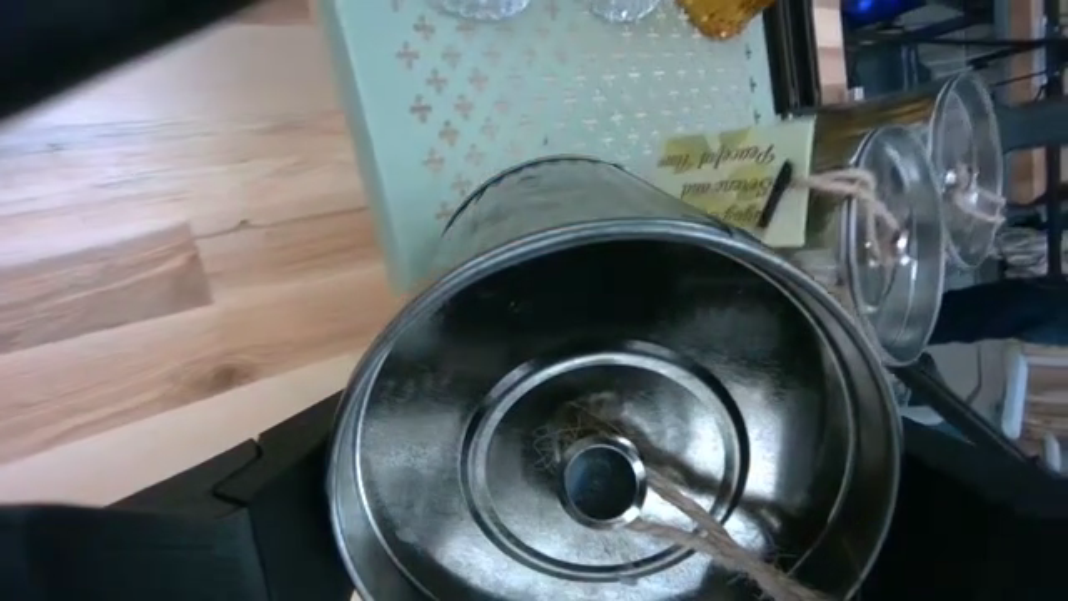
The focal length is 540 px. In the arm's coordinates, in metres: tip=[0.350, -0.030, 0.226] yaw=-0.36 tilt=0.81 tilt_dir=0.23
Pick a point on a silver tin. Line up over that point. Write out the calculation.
Silver tin: pixel (621, 344)
Going straight down, the gripper lands at: (588, 400)
Error right in the image ~ -0.020 m (measured parallel to the ground, though from here the point appears right of the landing spot)
Error up in the image ~ 0.011 m
Image right, in the arm's axes = (cos(yaw), sin(yaw)) = (cos(-0.36), sin(-0.36)) = (0.936, -0.352)
Image up, in the arm's axes = (-sin(yaw), cos(yaw)) = (0.352, 0.936)
Move = error right * image right + error up * image up = -0.020 * (0.936, -0.352) + 0.011 * (0.352, 0.936) = (-0.015, 0.017) m
Target = tip + move = (0.350, -0.030) + (-0.015, 0.017) = (0.335, -0.013) m
Length of the move = sqrt((-0.015)**2 + 0.017**2) = 0.023 m
Already lined up (within 0.02 m)? 0.023 >= 0.02, so no
